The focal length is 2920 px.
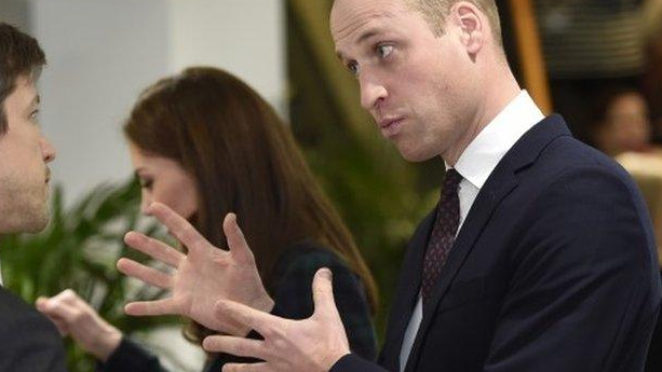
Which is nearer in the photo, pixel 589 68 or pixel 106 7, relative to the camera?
pixel 106 7

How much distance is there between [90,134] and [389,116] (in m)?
7.12

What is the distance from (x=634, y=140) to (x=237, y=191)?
8073 millimetres

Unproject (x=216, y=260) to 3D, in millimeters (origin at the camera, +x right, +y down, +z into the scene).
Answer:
(-183, 119, 4668)

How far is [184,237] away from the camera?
464 centimetres

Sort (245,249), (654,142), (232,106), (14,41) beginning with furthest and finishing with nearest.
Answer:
(654,142)
(232,106)
(245,249)
(14,41)

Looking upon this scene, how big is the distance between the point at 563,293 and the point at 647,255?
0.15 metres

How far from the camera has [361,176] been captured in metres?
12.1

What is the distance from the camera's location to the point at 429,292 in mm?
4332

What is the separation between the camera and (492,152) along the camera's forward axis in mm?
4252

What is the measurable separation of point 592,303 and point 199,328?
6.69 feet

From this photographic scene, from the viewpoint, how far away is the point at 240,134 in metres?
5.64

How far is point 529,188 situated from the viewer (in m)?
4.00

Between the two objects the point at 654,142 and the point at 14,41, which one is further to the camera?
the point at 654,142

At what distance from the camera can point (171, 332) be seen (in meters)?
11.1

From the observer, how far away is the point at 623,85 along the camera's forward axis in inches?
564

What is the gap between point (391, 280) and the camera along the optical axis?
12.0m

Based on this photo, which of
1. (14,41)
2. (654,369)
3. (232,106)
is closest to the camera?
(14,41)

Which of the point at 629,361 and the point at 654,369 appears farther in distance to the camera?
the point at 654,369

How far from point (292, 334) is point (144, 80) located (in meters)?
7.20

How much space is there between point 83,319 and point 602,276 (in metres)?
2.46

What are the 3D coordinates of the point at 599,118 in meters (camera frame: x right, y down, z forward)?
(1.31, -0.33, 14.28)

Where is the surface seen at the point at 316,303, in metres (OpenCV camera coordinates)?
(-0.02, 0.16, 4.07)
